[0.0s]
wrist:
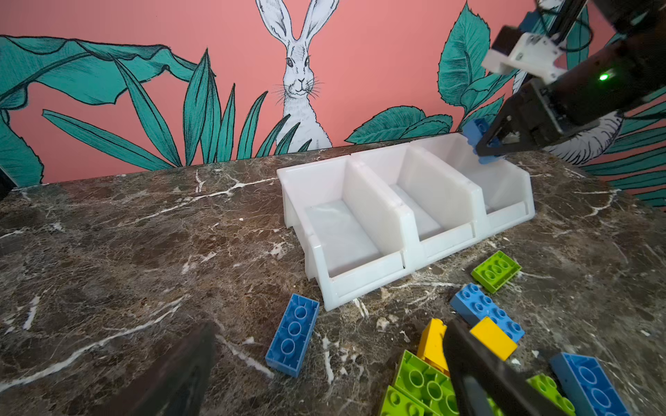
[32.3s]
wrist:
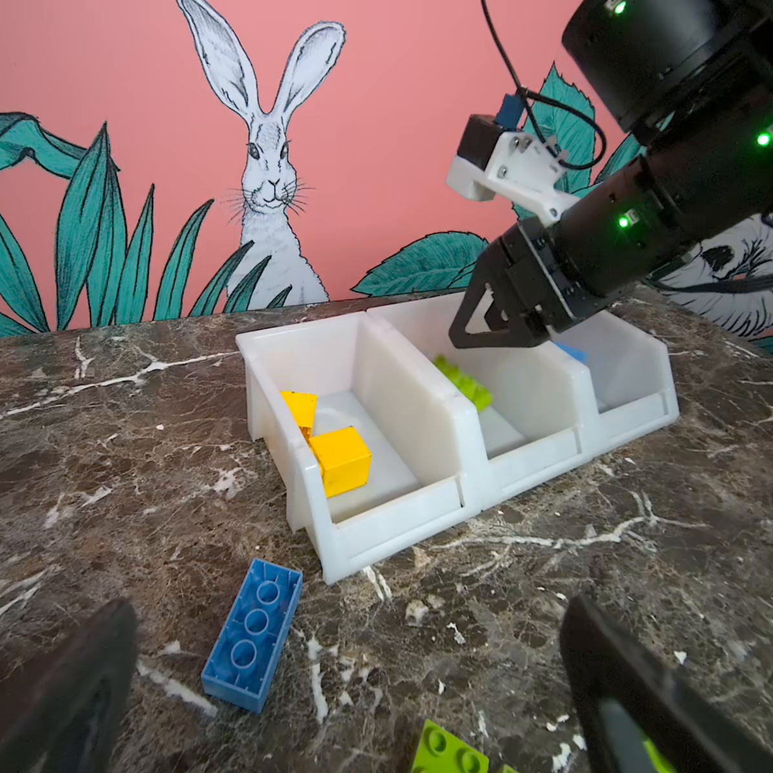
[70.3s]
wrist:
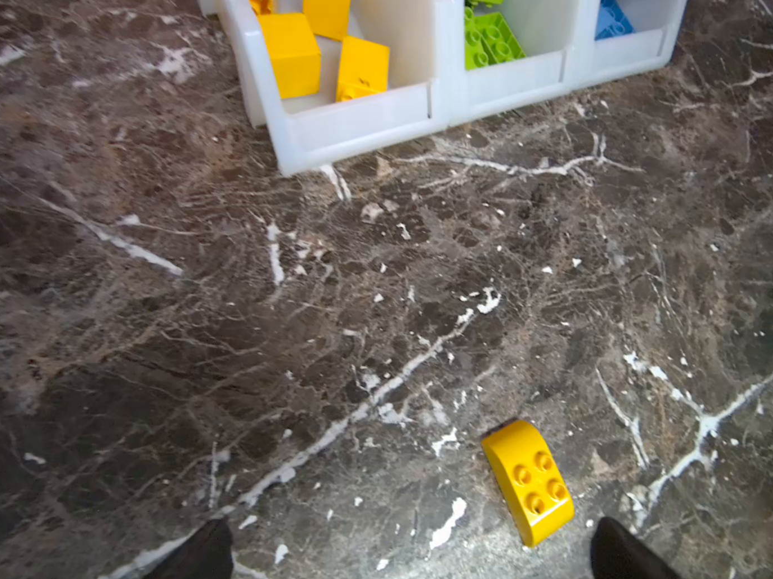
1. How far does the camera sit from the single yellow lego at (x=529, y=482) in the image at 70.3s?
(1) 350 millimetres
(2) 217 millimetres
(2) 217 millimetres
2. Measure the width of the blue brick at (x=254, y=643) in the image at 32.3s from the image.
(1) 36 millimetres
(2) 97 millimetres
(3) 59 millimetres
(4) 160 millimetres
(1) 36 millimetres
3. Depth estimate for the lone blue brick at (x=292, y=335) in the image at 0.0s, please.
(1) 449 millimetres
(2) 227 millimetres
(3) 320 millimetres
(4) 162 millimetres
(2) 227 millimetres
